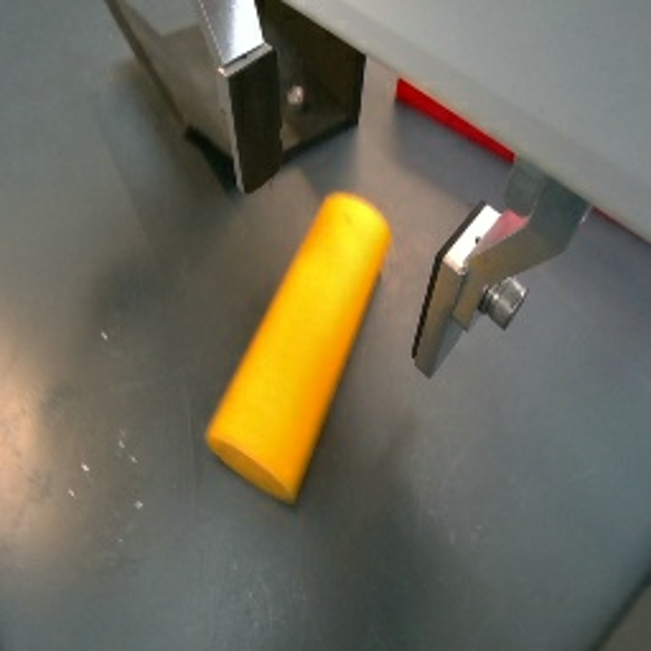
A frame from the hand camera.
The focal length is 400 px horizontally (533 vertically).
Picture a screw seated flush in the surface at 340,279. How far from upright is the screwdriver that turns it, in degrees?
approx. 15 degrees

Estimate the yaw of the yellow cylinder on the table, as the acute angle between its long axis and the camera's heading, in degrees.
approx. 21 degrees

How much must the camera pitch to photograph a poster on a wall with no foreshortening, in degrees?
approx. 56 degrees

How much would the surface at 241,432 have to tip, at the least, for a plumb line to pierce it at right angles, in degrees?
approx. 9 degrees

